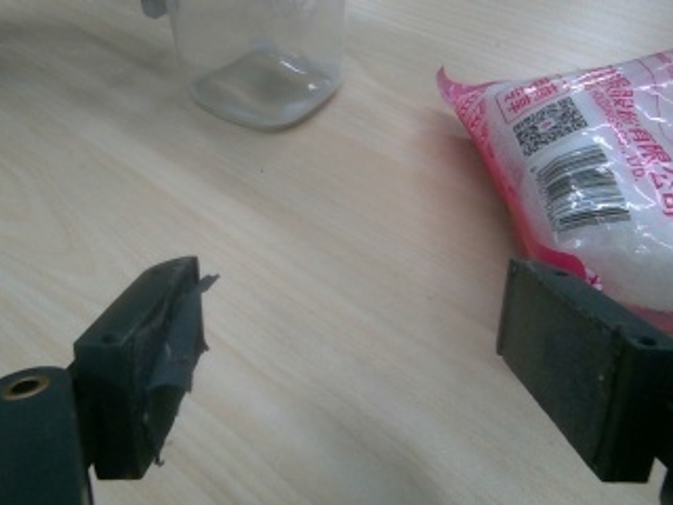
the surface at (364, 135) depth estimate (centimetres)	23.0
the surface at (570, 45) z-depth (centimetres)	29.6
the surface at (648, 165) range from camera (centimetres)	14.5
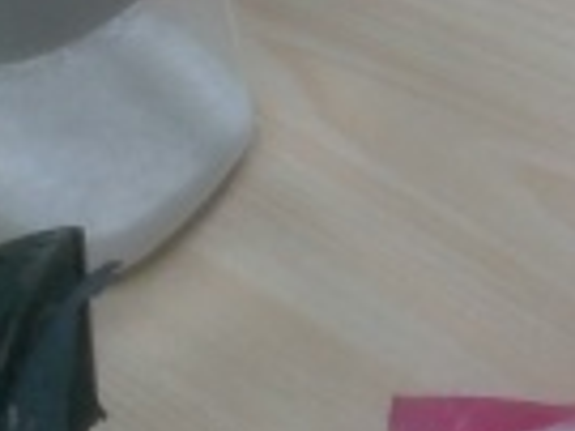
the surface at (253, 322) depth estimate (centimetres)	20.8
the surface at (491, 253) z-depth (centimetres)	21.4
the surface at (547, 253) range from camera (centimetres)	21.3
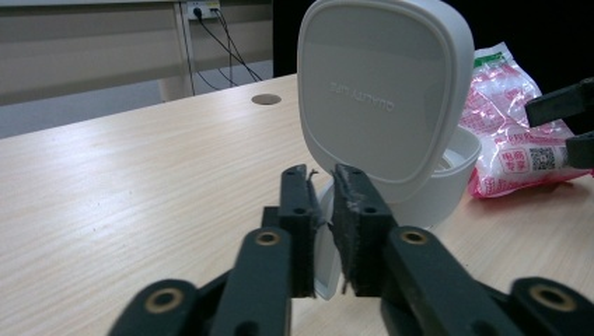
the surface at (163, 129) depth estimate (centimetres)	40.3
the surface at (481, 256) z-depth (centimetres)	24.3
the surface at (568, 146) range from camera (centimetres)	19.7
